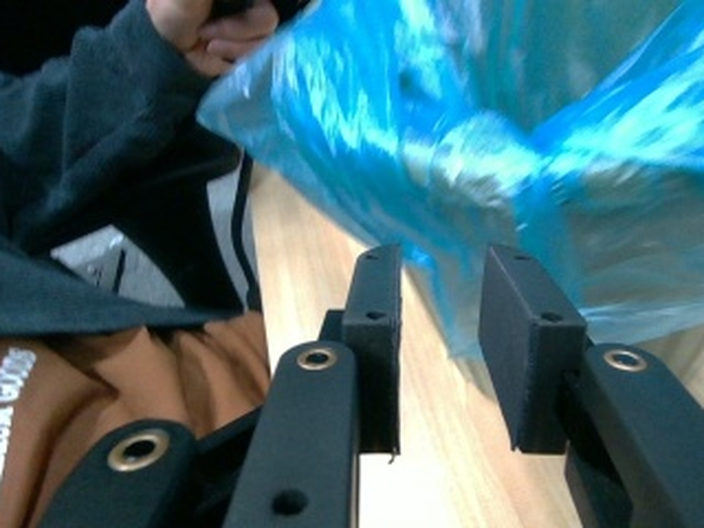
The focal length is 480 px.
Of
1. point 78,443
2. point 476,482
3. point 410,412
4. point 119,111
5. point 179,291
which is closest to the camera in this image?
point 476,482

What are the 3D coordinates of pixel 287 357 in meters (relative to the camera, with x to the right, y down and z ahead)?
(-0.009, 0.014, 0.071)

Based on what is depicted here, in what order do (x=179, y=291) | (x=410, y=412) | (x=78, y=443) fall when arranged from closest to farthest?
(x=410, y=412) < (x=78, y=443) < (x=179, y=291)

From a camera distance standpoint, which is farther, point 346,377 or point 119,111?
point 119,111

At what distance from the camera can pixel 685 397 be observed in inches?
2.27

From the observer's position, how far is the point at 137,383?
1.158 feet

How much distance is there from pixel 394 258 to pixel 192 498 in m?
0.056

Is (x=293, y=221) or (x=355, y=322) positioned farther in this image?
(x=293, y=221)

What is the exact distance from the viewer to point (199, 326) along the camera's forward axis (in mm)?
451

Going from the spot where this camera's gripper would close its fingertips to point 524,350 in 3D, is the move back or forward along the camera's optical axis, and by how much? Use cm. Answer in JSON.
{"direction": "back", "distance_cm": 3.7}

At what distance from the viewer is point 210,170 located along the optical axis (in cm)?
44.2

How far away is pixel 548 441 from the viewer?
7.7 cm

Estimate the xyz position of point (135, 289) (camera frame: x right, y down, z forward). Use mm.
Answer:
(-666, 78, 1545)

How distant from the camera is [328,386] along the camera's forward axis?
0.064 m

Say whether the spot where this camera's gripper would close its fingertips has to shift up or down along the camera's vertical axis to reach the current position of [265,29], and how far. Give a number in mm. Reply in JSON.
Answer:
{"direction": "up", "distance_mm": 173}

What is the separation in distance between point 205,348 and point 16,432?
135 millimetres

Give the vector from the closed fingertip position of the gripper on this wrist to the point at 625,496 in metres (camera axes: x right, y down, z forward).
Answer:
(0.017, 0.025, -0.051)

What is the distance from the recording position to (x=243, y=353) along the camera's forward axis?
412 millimetres

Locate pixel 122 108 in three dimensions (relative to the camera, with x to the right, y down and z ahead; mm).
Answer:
(-186, -127, 407)

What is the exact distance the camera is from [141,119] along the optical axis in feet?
1.335

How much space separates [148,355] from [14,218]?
0.635ft

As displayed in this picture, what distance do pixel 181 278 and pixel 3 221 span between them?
184 millimetres

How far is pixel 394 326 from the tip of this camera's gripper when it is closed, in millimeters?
39

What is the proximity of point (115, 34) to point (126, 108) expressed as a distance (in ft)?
0.184

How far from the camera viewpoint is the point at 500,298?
88 millimetres

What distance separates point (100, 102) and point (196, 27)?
115mm

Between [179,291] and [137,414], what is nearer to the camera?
[137,414]
